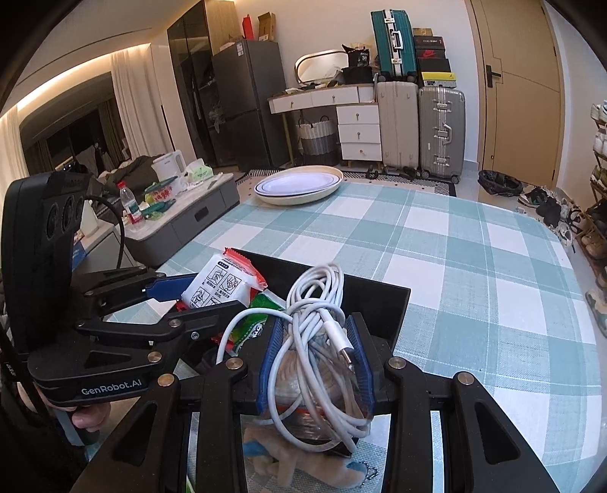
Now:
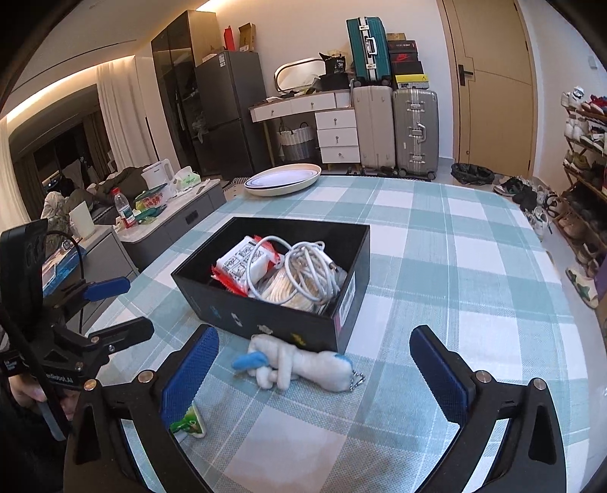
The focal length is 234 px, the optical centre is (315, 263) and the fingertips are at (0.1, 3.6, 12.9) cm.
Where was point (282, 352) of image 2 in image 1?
[284, 454]
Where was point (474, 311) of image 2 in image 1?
[511, 388]
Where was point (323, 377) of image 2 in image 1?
[332, 482]
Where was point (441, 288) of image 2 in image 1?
[479, 356]
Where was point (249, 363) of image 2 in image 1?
[245, 452]
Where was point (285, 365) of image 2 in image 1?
[287, 467]
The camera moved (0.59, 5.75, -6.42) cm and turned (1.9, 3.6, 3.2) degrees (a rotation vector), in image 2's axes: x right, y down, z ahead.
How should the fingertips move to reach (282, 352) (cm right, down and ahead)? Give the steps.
Same point in image 1: (284, 454)
Lens distortion: too large to triangulate
Depth by eye ~ 17.0 cm
Right of the camera ~ -2.5 cm
Down from the camera ~ 6.9 cm
Offset = (right, down, depth) - fingertips = (-2.5, 6.9, 17.0) - (0.1, 3.6, 12.9) = (-2.6, 3.3, 4.1) cm
If I closed now, would that point be between the fingertips? no
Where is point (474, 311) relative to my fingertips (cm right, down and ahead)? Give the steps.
Same point in image 1: (511, 388)
Lens distortion: too large to triangulate
Depth by eye ~ 20.5 cm
Right of the camera ~ 17.2 cm
Down from the camera ~ 5.3 cm
Offset = (right, down, depth) - fingertips = (17.2, 5.3, 20.5) - (0.1, 3.6, 12.9) = (17.1, 1.7, 7.6) cm
If I closed now, would that point be between the fingertips? no
